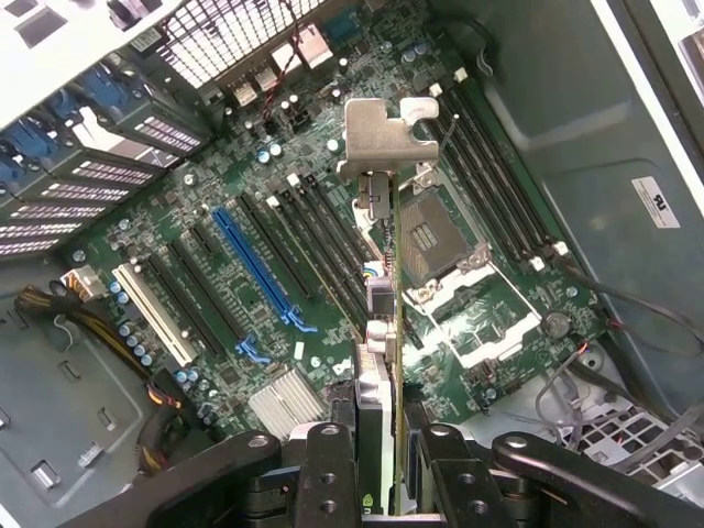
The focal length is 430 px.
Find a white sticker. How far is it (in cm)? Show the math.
Position in the image: (646, 186)
Endpoints: (641, 178), (669, 228)
Apparent size = sqrt((669 - 641)^2 + (228 - 178)^2) = 57 px
True size ≈ 3.0 cm
Distance = focal length * true size / apparent size = 430 * 3.0 / 57 = 22.6 cm
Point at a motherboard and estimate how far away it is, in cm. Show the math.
Position in the image: (233, 264)
Endpoints: (179, 382), (509, 144)
Apparent size = sqrt((509 - 179)^2 + (382 - 144)^2) = 407 px
True size ≈ 30.4 cm
Distance = focal length * true size / apparent size = 430 * 30.4 / 407 = 32.1 cm
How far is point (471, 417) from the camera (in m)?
0.346
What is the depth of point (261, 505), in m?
0.097
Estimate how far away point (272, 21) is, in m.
0.250
